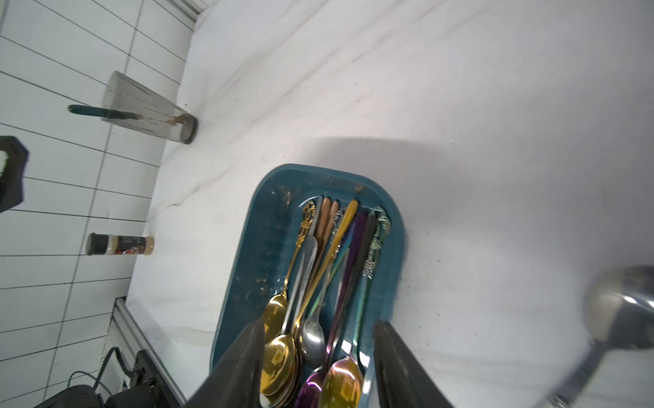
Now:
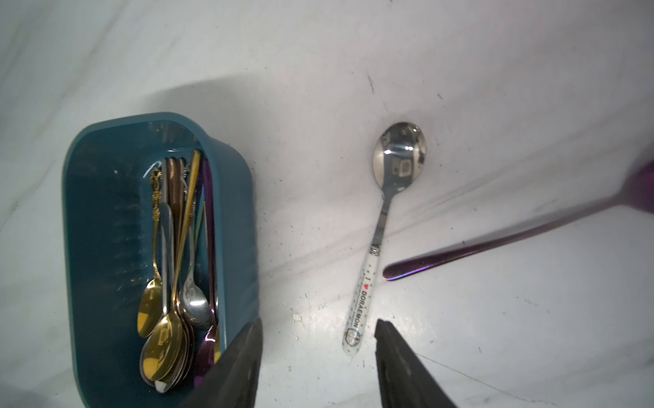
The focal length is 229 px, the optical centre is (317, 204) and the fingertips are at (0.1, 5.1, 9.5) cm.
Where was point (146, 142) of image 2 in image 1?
[314, 181]
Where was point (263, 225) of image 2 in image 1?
[403, 298]
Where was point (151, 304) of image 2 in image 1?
[273, 319]
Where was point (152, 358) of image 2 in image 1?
[265, 371]
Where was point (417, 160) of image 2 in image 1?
out of view
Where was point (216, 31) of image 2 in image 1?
[405, 97]
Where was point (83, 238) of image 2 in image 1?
[248, 246]
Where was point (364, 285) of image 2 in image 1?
out of view
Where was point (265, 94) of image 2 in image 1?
[445, 168]
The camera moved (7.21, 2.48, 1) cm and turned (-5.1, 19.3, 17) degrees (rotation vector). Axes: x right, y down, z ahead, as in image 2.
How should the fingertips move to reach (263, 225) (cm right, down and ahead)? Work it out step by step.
In image 1: (403, 298)
Lens distortion: small
With the camera's turn undone = (403, 298) rotated by (5.1, -19.3, -17) degrees = (340, 254)
Shift in x = 340 − 263 = 77 px
Pixels from centre = 340 − 317 = 23 px
Depth = (focal length × move right − pixels from centre × move ahead) ÷ shift = (229 × 7.21 − 23 × 1) ÷ 77 = (1651.09 − 23) ÷ 77 = 1628.09 ÷ 77 = 21.1 cm
Right of the camera = (x − centre x) × depth ÷ focal length = (263 − 317) × 21.1 ÷ 229 = -5.0 cm
Down from the camera = (y − centre y) × depth ÷ focal length = (225 − 204) × 21.1 ÷ 229 = 1.9 cm
Offset = (right, down, depth) − fingertips = (-5.0, 1.9, 21.1) − (0.1, 5.1, 9.5) = (-5.1, -3.2, 11.6) cm
Between the fingers? no
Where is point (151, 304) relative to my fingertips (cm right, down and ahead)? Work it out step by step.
In image 1: (273, 319)
Lens distortion: small
With the camera's turn undone = (273, 319) rotated by (5.1, -19.3, -17) degrees = (226, 325)
Shift in x = 226 − 151 = 75 px
Pixels from centre = 226 − 317 = -91 px
Depth = (focal length × move right − pixels from centre × move ahead) ÷ shift = (229 × 7.21 − (-91) × 1) ÷ 75 = (1651.09 − (-91)) ÷ 75 = 1742.09 ÷ 75 = 23.2 cm
Right of the camera ≈ -16.8 cm
Down from the camera ≈ 9.5 cm
Offset = (right, down, depth) − fingertips = (-16.8, 9.5, 23.2) − (0.1, 5.1, 9.5) = (-16.9, 4.4, 13.7) cm
Between the fingers? no
